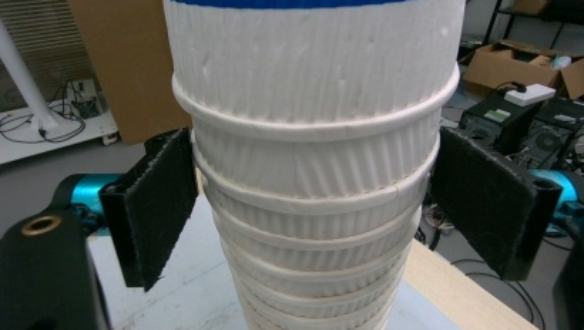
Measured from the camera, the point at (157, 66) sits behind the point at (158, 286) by 1.22 m.
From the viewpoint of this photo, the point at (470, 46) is 2.65 m away.
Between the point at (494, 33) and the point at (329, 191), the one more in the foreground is the point at (329, 191).
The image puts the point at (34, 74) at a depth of 1.98 m.
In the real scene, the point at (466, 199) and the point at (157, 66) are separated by 1.72 m, point to point.
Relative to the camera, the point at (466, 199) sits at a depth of 0.09 m.
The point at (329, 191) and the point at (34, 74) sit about 2.60 m from each other.
